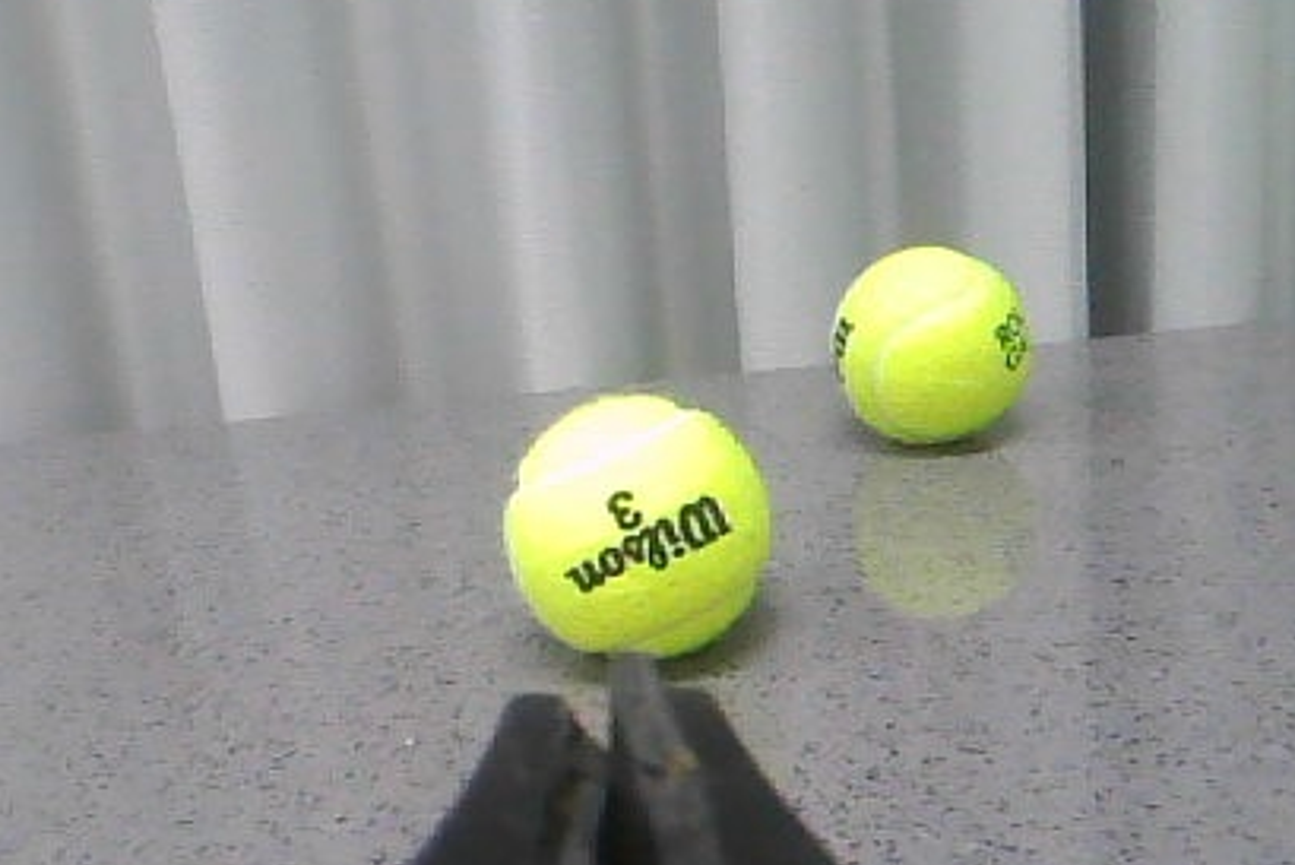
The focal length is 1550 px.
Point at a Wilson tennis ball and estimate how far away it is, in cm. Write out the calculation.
Position in the image: (638, 527)
Opposite edges: (505, 525), (770, 525)
Apparent size = 770 - 505 = 265 px
Actual size ≈ 6.7 cm
Depth = focal length · actual size / apparent size = 1550 · 6.7 / 265 = 39.2 cm
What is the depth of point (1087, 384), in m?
0.598
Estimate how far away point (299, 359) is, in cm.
68.3
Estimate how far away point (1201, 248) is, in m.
0.652
